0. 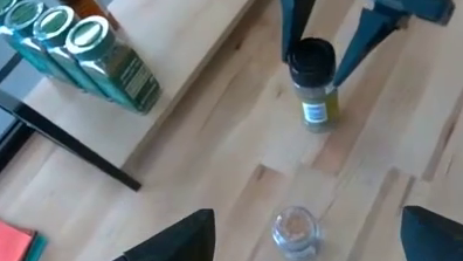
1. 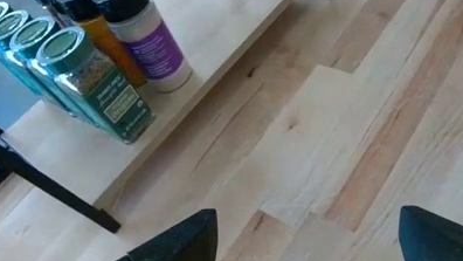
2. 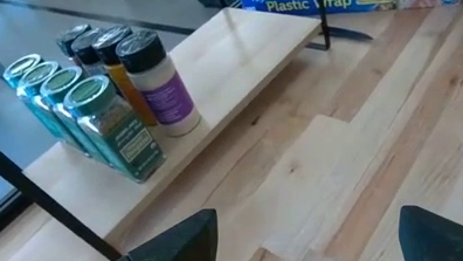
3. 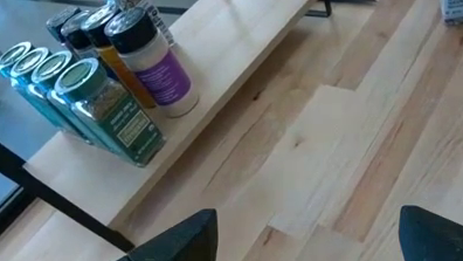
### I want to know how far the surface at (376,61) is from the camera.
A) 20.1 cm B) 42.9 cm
B) 42.9 cm

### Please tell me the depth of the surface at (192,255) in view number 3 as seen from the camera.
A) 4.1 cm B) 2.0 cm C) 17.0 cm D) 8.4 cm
D) 8.4 cm

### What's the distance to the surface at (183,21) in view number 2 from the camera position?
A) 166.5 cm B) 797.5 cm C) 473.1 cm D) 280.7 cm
D) 280.7 cm

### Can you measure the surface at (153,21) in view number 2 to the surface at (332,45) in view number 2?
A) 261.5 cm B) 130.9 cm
A) 261.5 cm

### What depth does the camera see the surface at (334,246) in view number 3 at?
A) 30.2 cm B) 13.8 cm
A) 30.2 cm

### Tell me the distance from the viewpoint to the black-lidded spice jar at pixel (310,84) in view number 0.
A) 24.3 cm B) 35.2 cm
B) 35.2 cm

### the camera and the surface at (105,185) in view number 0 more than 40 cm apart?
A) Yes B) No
A) Yes

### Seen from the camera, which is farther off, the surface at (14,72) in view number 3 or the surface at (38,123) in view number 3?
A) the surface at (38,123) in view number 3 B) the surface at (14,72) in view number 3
A) the surface at (38,123) in view number 3

